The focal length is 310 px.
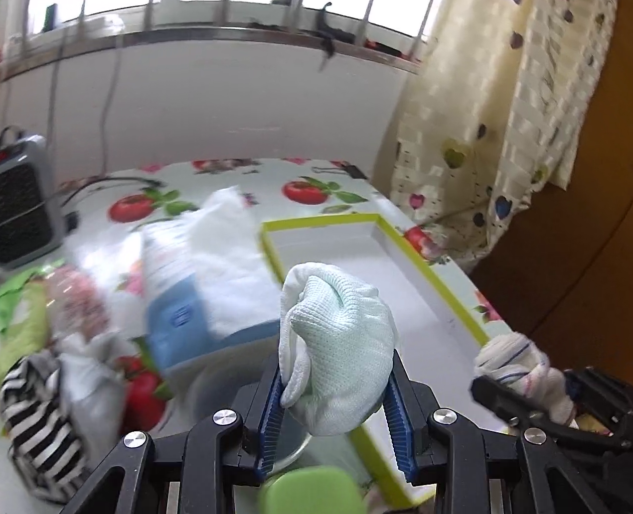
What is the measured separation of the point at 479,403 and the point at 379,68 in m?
0.645

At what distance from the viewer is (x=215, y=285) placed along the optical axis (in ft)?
0.618

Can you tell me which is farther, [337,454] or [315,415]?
[337,454]

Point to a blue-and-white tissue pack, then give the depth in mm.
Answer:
(183, 310), 165 mm

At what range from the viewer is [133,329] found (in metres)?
0.218

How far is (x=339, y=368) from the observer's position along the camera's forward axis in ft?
0.284

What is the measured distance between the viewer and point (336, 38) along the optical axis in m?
0.510

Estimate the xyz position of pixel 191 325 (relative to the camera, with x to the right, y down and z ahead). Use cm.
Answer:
(-7.0, 3.7, 15.9)

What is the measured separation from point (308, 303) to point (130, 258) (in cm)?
26.3

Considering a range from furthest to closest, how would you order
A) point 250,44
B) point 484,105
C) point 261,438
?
point 484,105, point 250,44, point 261,438

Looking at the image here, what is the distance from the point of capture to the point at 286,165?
1.627 ft

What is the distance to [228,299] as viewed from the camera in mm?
180

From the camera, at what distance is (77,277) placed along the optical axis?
18.8cm

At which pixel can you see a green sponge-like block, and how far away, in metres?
[313,509], 0.105 metres

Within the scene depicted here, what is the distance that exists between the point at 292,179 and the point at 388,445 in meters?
0.386

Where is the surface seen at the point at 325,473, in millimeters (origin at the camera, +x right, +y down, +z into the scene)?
(3, 103, 120)

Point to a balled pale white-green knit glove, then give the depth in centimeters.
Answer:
[340, 339], 8.8 centimeters

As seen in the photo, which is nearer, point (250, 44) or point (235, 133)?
point (250, 44)

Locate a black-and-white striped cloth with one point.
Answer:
(39, 434)

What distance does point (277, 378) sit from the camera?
0.093m

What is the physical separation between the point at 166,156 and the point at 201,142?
0.255ft

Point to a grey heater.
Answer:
[9, 200]
